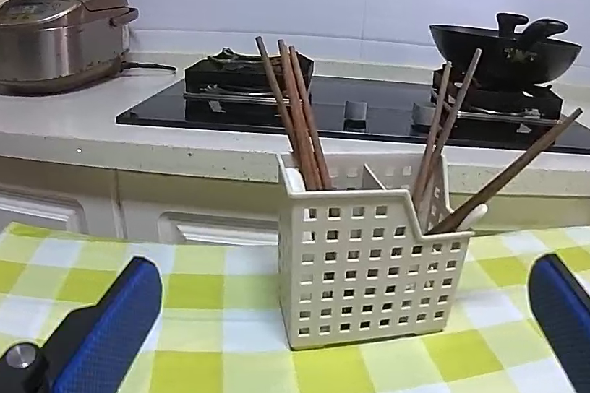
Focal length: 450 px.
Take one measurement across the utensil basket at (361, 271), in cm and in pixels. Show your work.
Real size ≈ 15.8 cm
Opposite edges: (374, 155), (376, 339)
Apparent size = √((376 - 374)² + (339 - 155)²) = 184 px
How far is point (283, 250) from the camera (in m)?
0.343
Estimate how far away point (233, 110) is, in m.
0.673
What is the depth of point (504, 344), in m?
0.351
